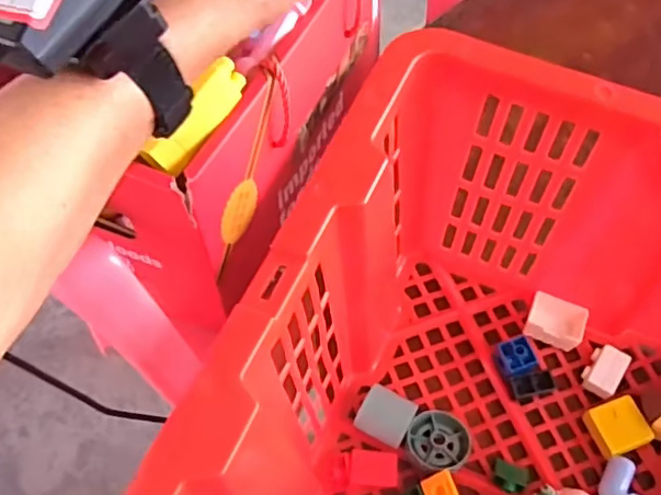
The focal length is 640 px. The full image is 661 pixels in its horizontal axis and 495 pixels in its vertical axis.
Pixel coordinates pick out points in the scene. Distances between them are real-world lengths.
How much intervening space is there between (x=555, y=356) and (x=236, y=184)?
256mm

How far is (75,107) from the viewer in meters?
0.257

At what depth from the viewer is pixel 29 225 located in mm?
239

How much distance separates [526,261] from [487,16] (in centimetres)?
28.1

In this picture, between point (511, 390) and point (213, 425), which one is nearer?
point (213, 425)

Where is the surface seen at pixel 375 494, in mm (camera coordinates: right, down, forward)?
(27, 148, 373)

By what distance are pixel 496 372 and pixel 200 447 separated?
0.235 m

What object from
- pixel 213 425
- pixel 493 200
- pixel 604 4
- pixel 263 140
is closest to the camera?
pixel 213 425

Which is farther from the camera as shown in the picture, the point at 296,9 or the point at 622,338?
the point at 296,9

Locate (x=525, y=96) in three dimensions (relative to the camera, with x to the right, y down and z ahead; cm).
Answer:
(10.4, -8.0, 34.5)

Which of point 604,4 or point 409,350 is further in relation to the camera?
point 604,4

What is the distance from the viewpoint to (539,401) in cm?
40.4

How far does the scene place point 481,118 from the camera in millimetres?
364

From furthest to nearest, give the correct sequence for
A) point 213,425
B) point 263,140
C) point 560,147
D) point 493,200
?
point 263,140 > point 493,200 > point 560,147 > point 213,425

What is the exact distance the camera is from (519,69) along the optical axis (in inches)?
13.49

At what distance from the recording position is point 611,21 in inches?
24.16

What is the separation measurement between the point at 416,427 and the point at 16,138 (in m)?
0.268

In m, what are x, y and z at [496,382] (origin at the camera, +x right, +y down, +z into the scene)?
(0.108, 0.088, 0.408)

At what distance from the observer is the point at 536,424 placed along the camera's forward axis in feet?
1.307

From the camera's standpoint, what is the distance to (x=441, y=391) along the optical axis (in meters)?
0.411

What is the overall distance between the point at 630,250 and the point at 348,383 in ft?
0.631

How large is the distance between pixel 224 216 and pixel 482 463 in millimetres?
251

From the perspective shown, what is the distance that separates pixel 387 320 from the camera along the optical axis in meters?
0.431
